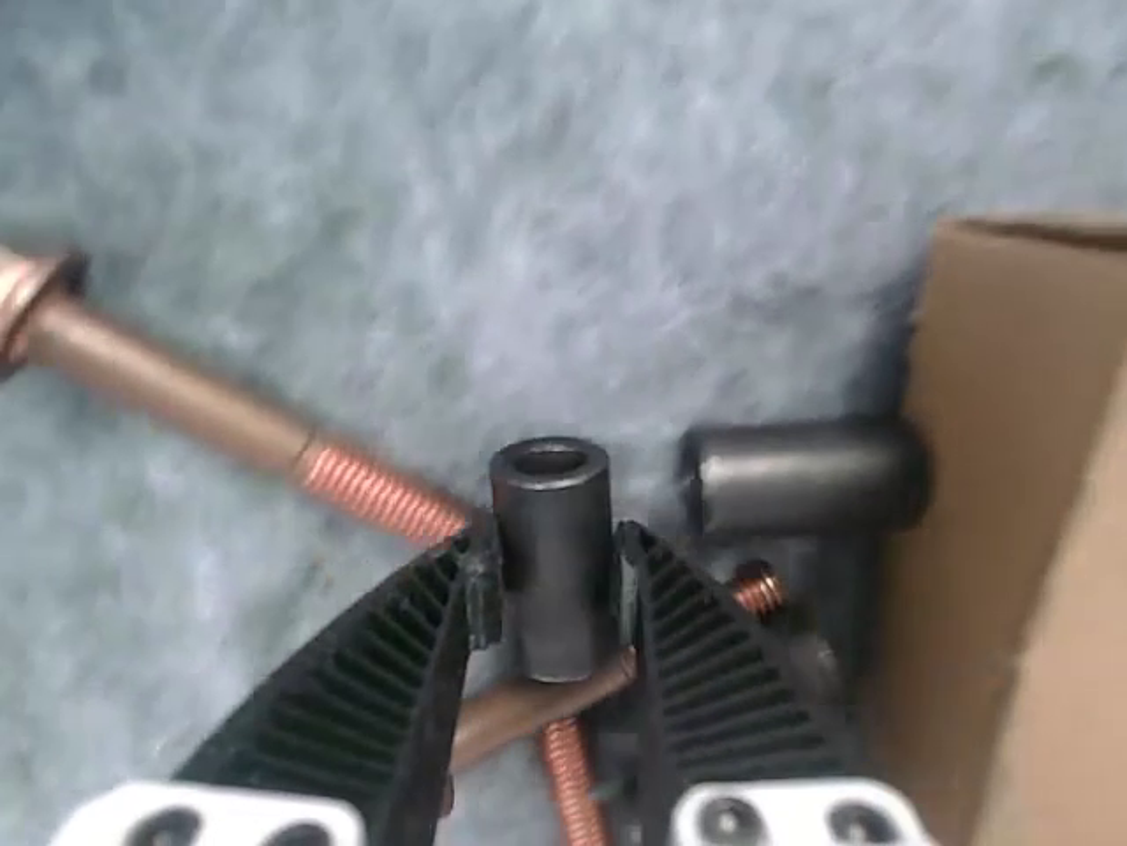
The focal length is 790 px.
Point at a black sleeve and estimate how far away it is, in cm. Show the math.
Pixel: (548, 549)
Edge pixels: (547, 438), (568, 680)
Size in pixels = √((568 - 547)² + (680 - 438)²) = 243 px
Real size ≈ 3.6 cm
Depth = focal length × real size / size in pixels = 790 × 3.6 / 243 = 11.7 cm
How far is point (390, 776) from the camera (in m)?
0.080
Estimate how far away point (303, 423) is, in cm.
12.2
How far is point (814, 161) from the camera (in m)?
0.123
